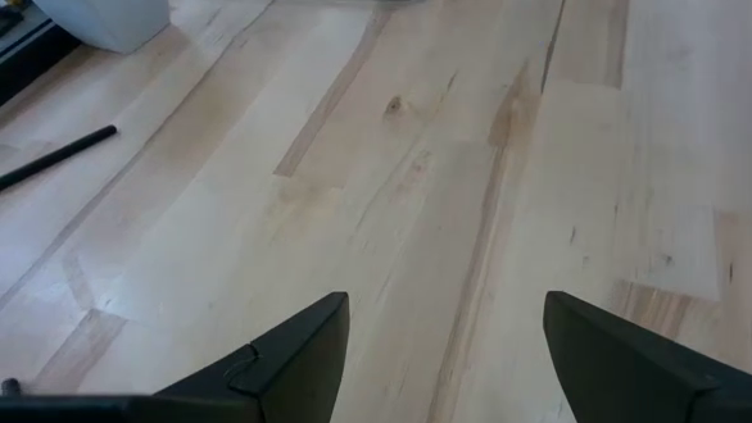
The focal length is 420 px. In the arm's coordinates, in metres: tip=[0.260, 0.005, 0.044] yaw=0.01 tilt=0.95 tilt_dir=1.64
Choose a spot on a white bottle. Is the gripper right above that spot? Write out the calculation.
White bottle: pixel (116, 24)
Going straight down, the gripper lands at: (451, 370)
Error right in the image ≈ -0.224 m
Error up in the image ≈ 0.242 m
Image right, in the arm's axes = (cos(yaw), sin(yaw)) = (cos(0.01), sin(0.01)) = (1.000, 0.010)
Image up, in the arm's axes = (-sin(yaw), cos(yaw)) = (-0.010, 1.000)
Move = error right × image right + error up × image up = -0.224 × (1.000, 0.010) + 0.242 × (-0.010, 1.000) = (-0.226, 0.240) m
New position = tip + move = (0.260, 0.005) + (-0.226, 0.240) = (0.034, 0.245) m
Distance to move = √((-0.226)² + 0.240²) = 0.330 m
Lined up (within 0.02 m)? 0.330 ≥ 0.02, so no
